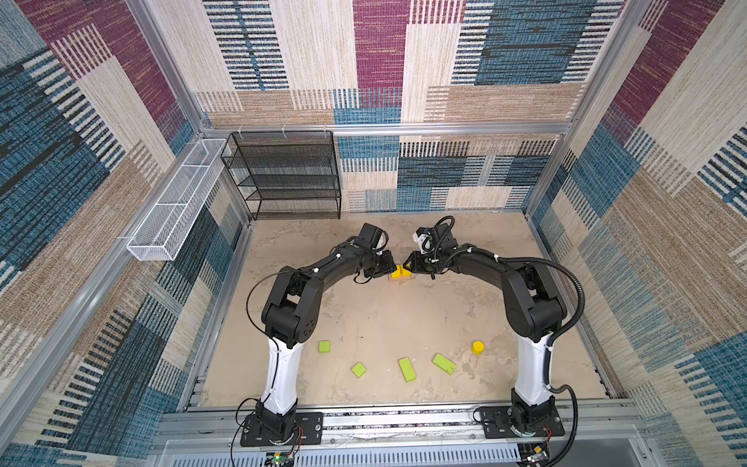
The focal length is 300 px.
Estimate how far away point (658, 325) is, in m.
0.697
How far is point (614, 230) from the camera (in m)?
0.822
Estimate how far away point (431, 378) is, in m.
0.823
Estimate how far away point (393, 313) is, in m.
0.951
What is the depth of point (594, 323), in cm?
91.1
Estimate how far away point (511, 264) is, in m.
0.608
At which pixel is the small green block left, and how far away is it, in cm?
(324, 346), 87.3 cm
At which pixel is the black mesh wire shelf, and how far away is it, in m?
(279, 175), 1.122 m
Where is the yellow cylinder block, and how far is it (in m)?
(478, 346), 0.861 m
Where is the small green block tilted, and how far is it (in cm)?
(358, 369), 83.4 cm
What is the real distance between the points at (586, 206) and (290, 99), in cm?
97.6
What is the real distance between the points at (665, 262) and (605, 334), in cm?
29.8
